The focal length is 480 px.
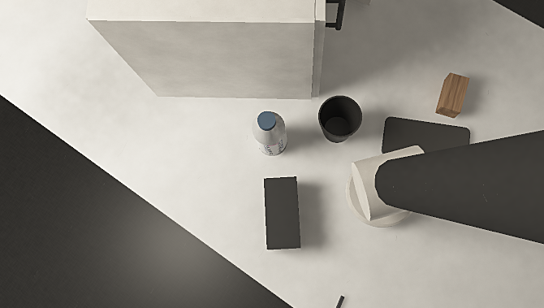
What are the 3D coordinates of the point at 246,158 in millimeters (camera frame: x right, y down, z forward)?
(-49, 8, 925)

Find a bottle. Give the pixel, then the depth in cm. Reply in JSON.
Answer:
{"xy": [269, 133], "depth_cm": 80.0}

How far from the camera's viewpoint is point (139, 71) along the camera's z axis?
2.733 feet

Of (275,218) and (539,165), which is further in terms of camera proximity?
(275,218)

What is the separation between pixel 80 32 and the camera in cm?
100.3

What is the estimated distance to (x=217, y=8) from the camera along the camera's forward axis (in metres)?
0.643

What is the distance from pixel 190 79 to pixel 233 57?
0.136m

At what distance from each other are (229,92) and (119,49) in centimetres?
23.6

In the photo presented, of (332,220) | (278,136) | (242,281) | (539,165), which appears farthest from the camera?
(242,281)

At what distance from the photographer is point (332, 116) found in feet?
3.024

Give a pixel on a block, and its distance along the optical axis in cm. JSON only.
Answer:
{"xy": [452, 95], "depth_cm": 88.3}

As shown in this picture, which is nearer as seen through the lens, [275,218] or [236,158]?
[275,218]

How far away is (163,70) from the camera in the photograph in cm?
82.0

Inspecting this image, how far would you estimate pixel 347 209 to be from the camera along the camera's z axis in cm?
89.2

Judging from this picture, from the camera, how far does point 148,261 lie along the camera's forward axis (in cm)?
183.0

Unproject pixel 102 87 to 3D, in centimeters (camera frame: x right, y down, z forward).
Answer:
(-34.2, -13.5, 97.4)

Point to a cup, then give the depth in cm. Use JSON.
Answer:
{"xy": [339, 118], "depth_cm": 92.5}

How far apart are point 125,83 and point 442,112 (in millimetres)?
629

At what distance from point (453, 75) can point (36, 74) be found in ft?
2.724

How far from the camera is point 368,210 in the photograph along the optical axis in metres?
0.744
